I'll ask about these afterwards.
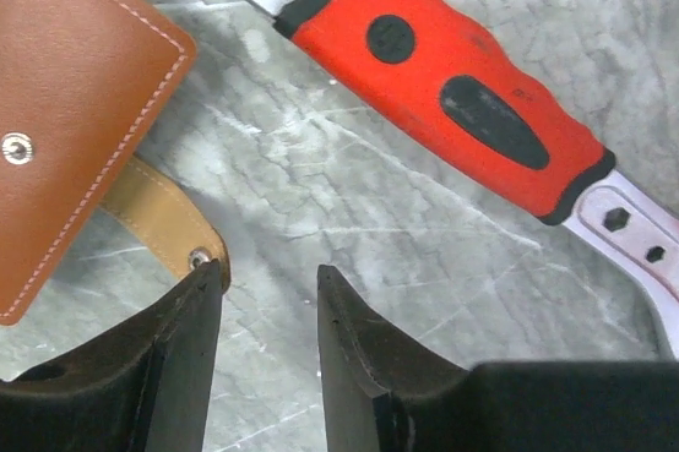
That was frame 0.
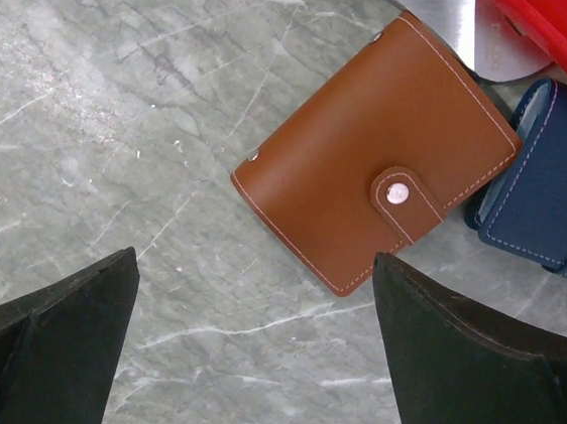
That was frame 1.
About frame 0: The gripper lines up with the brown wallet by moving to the left.
